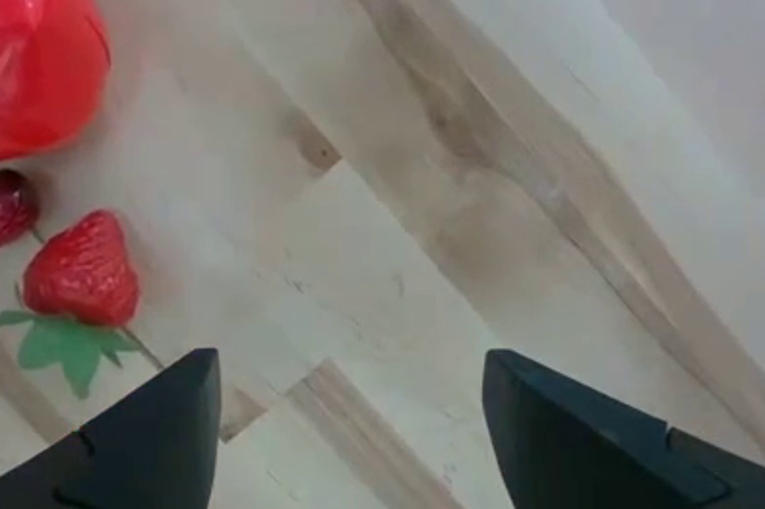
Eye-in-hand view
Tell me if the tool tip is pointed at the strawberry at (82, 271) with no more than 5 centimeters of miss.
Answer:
no
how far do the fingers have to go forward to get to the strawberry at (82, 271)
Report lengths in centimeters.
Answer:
Looks like 6.3 centimeters.
